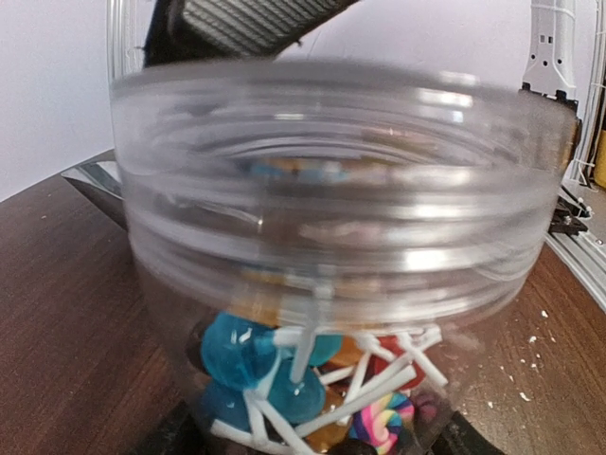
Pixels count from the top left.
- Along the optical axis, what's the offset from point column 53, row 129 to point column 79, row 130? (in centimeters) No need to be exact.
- 7 centimetres
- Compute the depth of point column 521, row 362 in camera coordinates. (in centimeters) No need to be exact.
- 14 centimetres
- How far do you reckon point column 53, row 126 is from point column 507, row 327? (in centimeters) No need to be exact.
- 69 centimetres
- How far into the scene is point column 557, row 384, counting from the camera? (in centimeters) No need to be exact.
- 12 centimetres
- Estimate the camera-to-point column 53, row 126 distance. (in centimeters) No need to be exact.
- 42 centimetres
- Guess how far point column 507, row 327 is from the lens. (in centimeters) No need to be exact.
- 16 centimetres
